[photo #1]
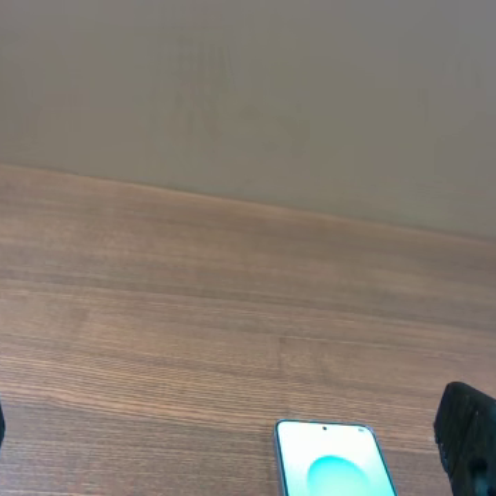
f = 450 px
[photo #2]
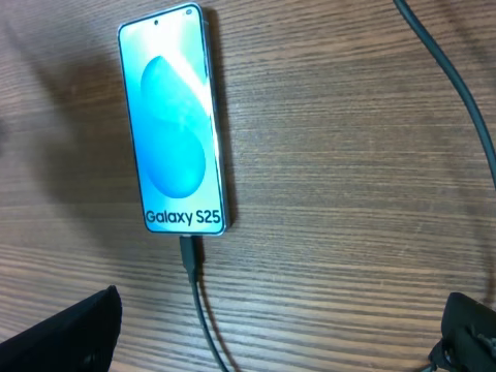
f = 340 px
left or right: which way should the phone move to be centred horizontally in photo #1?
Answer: left
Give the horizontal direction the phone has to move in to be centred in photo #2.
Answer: right
